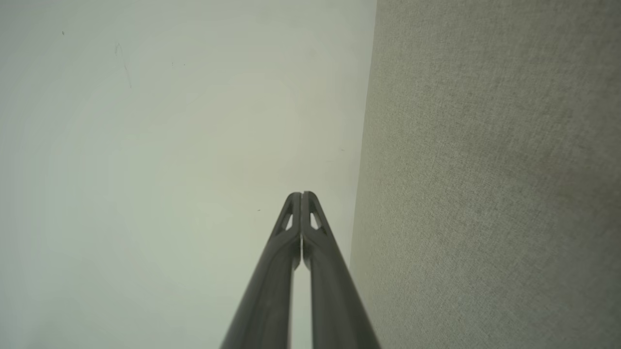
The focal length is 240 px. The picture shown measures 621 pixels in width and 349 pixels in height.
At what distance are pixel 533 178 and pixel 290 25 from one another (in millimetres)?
525

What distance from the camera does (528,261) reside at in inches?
5.50

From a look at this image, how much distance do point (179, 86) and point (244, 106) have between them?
15.6 cm

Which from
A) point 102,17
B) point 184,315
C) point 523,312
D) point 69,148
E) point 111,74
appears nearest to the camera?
point 523,312

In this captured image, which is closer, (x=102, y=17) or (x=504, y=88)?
(x=504, y=88)

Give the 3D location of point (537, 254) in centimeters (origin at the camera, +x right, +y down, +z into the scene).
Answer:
(13.4, 4.8, 13.4)

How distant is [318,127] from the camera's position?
0.614 m

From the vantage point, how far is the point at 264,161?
0.652 metres

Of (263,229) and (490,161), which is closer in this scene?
(490,161)

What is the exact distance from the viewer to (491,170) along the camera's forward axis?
16.3 cm

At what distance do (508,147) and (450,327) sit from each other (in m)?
0.170

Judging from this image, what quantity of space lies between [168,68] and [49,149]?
0.398m

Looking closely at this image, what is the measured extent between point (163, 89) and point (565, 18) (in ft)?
2.204

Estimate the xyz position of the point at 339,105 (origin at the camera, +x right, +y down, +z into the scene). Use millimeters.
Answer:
(74, -167, 590)

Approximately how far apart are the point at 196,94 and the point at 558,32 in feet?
2.029

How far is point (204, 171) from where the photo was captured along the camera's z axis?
2.173 ft

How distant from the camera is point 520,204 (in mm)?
143

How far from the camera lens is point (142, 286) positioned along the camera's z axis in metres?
0.827

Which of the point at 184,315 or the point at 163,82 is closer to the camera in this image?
the point at 163,82

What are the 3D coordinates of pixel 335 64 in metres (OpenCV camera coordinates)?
(0.060, -0.251, 0.548)

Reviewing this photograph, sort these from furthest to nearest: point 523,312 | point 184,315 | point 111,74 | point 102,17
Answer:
1. point 184,315
2. point 111,74
3. point 102,17
4. point 523,312

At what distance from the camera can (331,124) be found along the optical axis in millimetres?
611

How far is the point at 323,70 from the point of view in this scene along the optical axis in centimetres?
55.3
